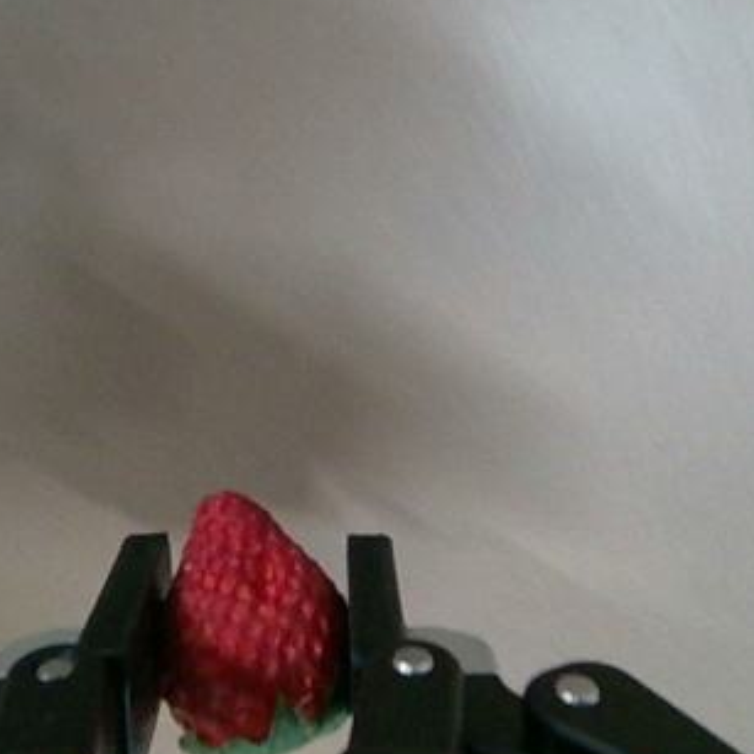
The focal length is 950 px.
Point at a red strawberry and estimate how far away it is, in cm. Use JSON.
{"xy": [256, 617], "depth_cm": 13.2}
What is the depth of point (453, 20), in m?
0.16
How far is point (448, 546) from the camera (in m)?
0.19
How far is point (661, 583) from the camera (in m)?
0.19
